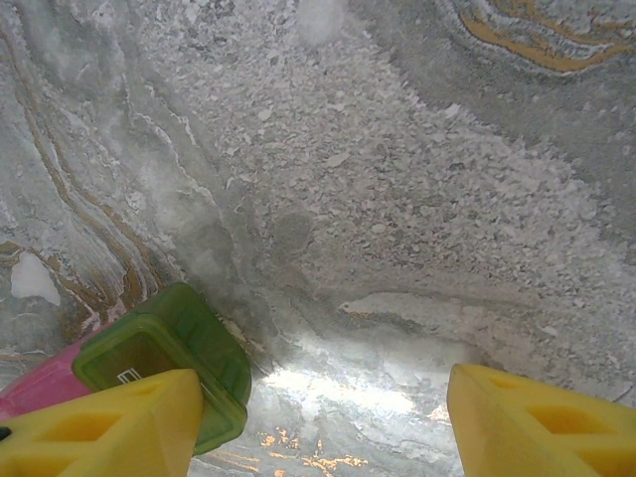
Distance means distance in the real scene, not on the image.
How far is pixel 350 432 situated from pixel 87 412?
71 millimetres

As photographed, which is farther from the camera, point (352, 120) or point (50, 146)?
point (50, 146)

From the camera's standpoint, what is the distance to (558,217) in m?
0.089

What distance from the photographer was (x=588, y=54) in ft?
0.270

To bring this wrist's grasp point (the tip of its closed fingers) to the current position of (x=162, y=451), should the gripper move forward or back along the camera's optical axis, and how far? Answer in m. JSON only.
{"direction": "back", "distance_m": 0.018}

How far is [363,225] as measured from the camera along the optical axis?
0.332 feet

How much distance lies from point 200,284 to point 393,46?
0.275 ft

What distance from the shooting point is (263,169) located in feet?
0.346

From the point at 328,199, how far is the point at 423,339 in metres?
0.045

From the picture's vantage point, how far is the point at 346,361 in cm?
10.9

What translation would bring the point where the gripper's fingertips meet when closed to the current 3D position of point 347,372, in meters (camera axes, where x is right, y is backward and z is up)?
(0.007, -0.016, -0.002)

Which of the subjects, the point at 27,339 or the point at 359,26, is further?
the point at 27,339

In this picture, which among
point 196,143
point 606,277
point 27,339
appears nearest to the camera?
point 606,277

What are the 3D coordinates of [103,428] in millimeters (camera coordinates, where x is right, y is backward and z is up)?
(-40, -72, -36)

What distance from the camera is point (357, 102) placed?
0.315ft

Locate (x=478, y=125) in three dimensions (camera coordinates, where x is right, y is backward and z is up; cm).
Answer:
(3.7, -9.0, 2.6)

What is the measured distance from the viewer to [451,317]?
10.0cm

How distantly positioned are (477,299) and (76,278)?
125 millimetres

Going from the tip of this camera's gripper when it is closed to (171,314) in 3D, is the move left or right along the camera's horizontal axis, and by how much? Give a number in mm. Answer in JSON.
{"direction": "left", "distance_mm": 39}

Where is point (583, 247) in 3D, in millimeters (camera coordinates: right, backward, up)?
(61, -89, -2)

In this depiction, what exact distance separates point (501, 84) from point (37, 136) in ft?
0.447

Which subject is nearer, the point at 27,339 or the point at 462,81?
the point at 462,81

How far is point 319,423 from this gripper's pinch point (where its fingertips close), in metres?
0.029

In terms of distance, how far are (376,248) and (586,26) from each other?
67mm

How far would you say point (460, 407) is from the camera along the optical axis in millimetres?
87

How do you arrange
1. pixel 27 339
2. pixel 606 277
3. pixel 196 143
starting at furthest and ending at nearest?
pixel 27 339 → pixel 196 143 → pixel 606 277

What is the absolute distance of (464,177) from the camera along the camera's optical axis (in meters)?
0.093
